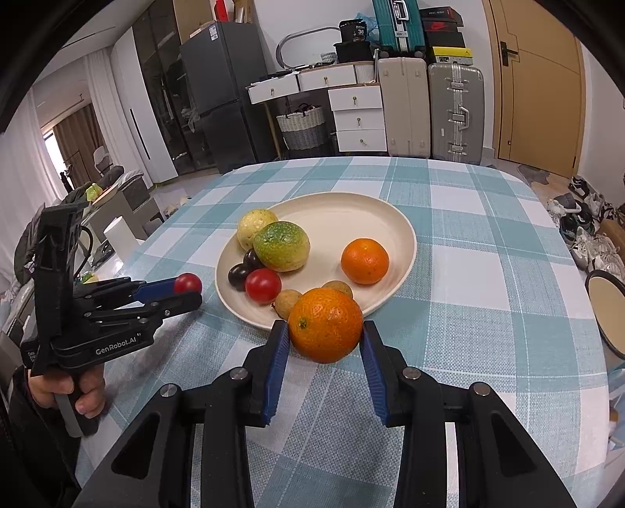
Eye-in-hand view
Is the spot at pixel [143, 279] at a shallower depth than the spot at pixel [478, 259]? (yes/no) No
Is the spot at pixel [425, 198] at a shallower depth than the spot at pixel [183, 306]? (yes/no) No
Is the spot at pixel [395, 405] at a shallower depth than the spot at pixel [177, 194]? (yes/no) Yes
Could you estimate how far the spot at pixel [306, 247] is from the camera? [m] Approximately 0.214 metres.
